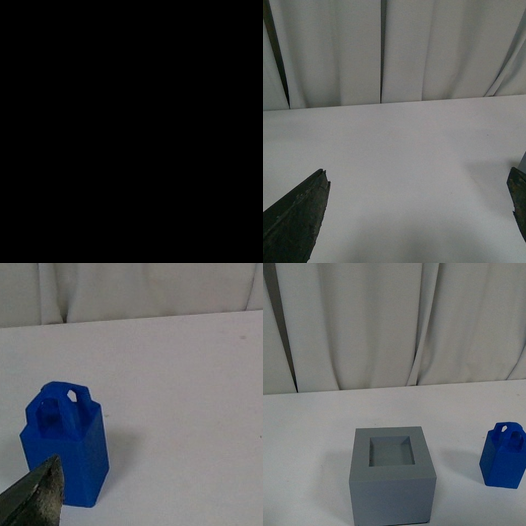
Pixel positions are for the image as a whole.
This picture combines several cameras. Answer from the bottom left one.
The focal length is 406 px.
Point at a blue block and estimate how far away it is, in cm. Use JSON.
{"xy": [66, 451], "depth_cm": 28.4}
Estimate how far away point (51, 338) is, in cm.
56.2
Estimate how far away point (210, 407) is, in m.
0.43
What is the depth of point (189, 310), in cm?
63.4
